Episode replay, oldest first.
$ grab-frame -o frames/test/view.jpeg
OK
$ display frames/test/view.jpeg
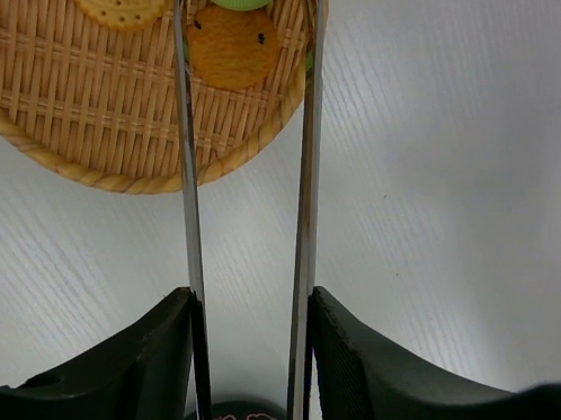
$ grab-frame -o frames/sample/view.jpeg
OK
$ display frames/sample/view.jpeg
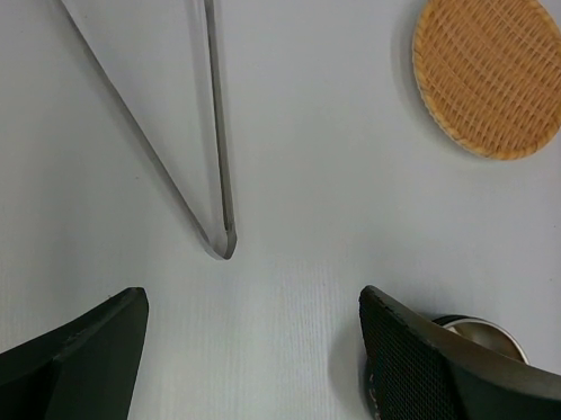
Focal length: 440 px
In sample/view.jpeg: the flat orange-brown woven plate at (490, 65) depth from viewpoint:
42 centimetres.
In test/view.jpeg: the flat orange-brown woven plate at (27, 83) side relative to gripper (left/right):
Left.
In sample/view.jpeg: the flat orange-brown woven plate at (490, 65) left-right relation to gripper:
Right.
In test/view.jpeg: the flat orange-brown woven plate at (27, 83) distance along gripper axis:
11 centimetres.
